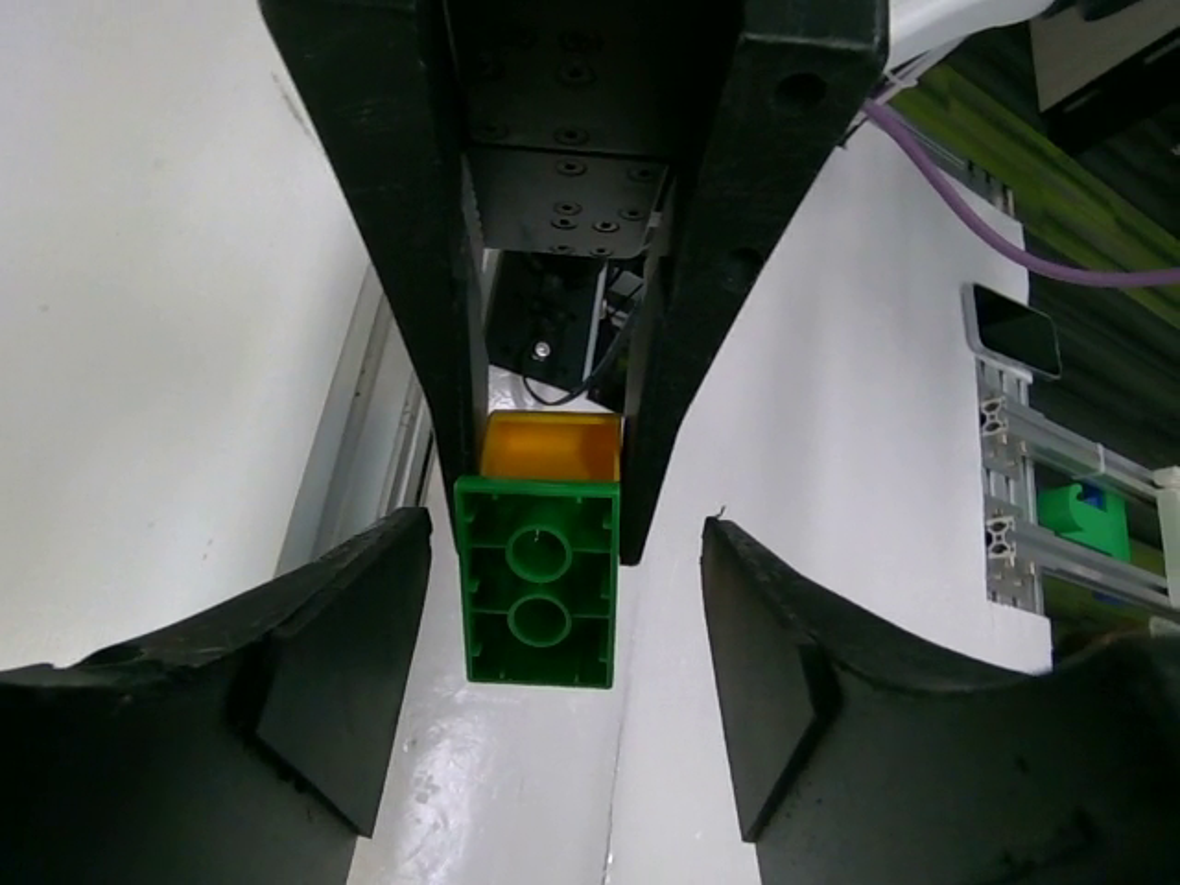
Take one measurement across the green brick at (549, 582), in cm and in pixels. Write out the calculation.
Physical span ≈ 3.2 cm
Edge pixels: (461, 578), (616, 585)
Apparent span = √((616 - 461)² + (585 - 578)²) = 155 px
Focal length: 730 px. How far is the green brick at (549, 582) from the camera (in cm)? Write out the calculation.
Depth = focal length · physical span / apparent span = 730 · 3.2 / 155 = 15.1 cm
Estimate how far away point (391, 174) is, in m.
0.114
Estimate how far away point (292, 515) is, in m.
0.377
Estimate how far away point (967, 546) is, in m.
0.637
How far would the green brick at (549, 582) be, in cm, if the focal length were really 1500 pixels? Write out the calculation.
Depth = focal length · physical span / apparent span = 1500 · 3.2 / 155 = 31.0 cm
